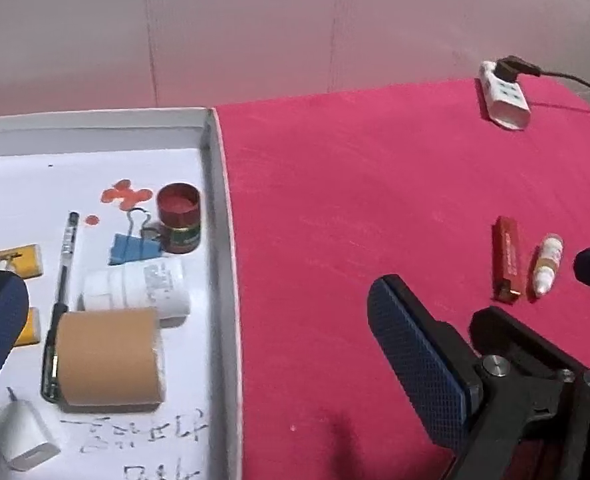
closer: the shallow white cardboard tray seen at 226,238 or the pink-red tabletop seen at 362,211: the shallow white cardboard tray
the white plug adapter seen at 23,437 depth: 14.7 cm
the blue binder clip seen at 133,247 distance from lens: 25.2 cm
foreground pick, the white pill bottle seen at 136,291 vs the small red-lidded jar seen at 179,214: the white pill bottle
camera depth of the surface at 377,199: 32.9 cm
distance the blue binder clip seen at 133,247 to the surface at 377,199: 19.2 cm
